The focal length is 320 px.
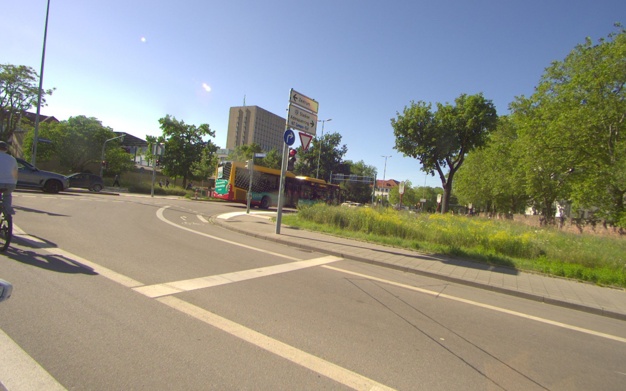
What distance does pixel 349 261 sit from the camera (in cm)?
910

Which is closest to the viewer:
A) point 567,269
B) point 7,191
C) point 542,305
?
point 7,191

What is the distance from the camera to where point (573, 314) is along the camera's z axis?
645 cm

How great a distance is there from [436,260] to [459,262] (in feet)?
2.44

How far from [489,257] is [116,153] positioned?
1869 inches

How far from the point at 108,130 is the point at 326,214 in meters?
39.5

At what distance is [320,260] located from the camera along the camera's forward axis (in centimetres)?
874

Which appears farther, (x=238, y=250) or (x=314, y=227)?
(x=314, y=227)

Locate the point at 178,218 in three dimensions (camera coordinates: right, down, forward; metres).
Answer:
(-6.10, 0.61, 14.45)

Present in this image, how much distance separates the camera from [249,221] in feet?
52.0

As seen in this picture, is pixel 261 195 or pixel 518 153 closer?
pixel 261 195

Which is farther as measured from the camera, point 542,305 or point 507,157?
point 507,157

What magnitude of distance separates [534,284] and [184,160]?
49.4m

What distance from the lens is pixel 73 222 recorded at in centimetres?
963

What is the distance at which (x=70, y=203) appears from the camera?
14.4m

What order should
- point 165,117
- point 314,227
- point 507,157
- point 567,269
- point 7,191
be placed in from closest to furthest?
1. point 7,191
2. point 567,269
3. point 314,227
4. point 507,157
5. point 165,117

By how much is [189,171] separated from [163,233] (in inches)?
1702

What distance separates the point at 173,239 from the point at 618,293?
38.9 ft

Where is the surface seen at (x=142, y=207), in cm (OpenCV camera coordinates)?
(-870, 17, 1628)

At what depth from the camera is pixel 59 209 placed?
1230cm

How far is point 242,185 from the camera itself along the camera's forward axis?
77.4 feet

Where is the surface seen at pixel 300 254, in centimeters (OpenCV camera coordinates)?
(-41, 140, 920)

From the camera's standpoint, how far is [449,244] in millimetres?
12516
